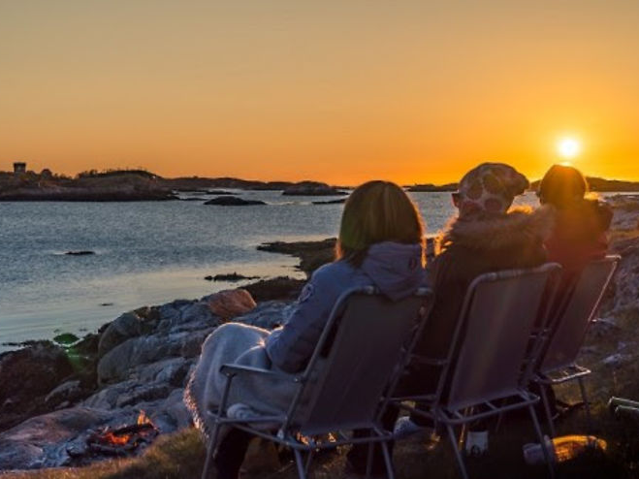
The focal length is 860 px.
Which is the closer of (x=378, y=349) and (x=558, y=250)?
(x=378, y=349)

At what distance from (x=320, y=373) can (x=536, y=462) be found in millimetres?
1828

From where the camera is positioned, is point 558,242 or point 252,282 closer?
point 558,242

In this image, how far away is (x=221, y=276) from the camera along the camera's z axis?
41.2 m

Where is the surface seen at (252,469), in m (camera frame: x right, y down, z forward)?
(-0.45, 1.55, 5.77)

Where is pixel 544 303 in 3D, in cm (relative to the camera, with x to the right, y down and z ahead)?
(146, 41, 559)

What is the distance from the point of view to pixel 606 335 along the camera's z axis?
33.0 ft

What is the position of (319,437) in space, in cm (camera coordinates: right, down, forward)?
(0, 136, 589)

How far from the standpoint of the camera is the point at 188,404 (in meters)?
5.37

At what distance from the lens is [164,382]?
15.2 m

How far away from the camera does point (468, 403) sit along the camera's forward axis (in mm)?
4819

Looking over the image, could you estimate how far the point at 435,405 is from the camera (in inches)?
187

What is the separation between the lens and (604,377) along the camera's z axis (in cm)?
798

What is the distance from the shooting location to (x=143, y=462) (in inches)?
250

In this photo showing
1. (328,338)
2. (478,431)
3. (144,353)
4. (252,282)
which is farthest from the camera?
(252,282)

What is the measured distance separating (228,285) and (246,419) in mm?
33758

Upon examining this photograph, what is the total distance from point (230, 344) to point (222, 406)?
62 centimetres

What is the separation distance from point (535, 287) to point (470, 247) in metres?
0.43

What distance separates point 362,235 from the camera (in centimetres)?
430

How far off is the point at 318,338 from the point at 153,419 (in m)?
6.08

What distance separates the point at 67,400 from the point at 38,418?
8000 millimetres

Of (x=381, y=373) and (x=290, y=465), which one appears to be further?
(x=290, y=465)

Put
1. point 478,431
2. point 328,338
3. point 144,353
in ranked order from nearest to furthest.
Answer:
point 328,338
point 478,431
point 144,353
